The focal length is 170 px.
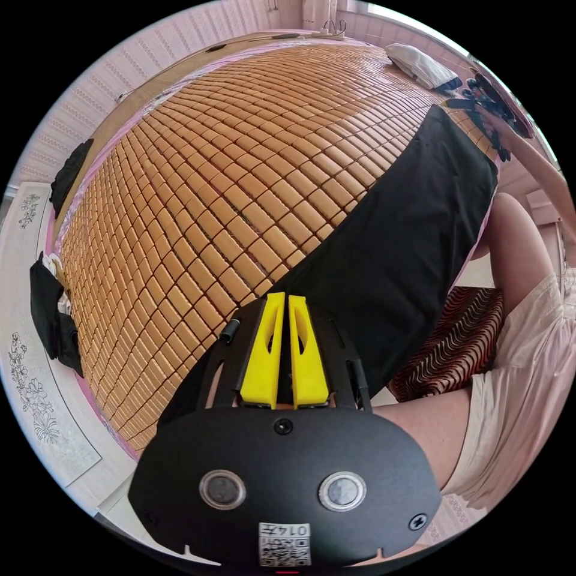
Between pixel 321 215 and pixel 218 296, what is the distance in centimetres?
15.8

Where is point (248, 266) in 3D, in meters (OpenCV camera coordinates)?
(-0.049, -0.032, 0.191)

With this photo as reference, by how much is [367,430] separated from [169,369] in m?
0.269

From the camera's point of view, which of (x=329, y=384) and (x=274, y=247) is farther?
(x=274, y=247)

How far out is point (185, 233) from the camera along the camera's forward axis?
194mm

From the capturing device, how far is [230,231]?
0.191 meters

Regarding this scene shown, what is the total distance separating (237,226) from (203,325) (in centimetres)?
13.0

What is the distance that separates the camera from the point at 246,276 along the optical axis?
0.191 m

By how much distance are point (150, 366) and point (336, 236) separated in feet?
1.109

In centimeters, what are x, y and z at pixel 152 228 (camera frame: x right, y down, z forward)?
(-21.5, -10.2, 19.9)

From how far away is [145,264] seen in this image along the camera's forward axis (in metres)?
0.198

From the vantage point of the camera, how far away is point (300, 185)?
0.616 feet

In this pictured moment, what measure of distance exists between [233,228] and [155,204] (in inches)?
6.44

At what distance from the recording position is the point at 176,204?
196mm

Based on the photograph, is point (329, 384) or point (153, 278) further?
point (153, 278)

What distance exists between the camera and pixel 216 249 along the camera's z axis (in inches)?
7.56

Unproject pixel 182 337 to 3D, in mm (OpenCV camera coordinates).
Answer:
(-147, 59, 197)

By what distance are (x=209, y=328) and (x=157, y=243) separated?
15.2 centimetres

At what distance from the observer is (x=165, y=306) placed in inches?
7.73

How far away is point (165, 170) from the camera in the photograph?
0.196 m
